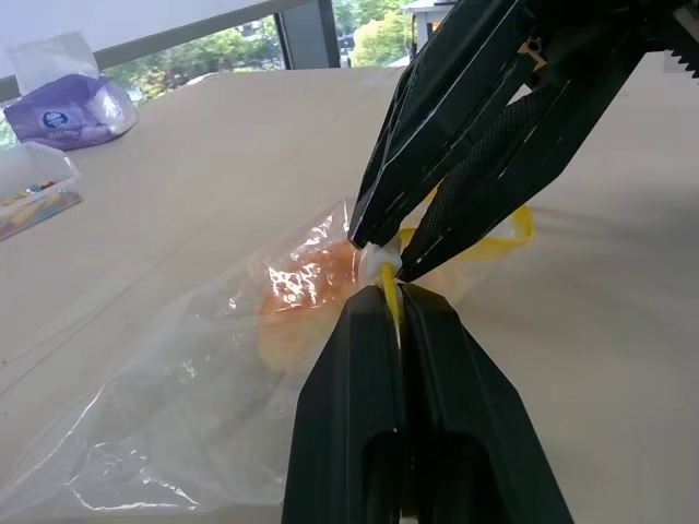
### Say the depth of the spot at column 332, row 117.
42.9 centimetres

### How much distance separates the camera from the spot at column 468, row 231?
10.2 centimetres

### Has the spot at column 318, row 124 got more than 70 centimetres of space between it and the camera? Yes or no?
no

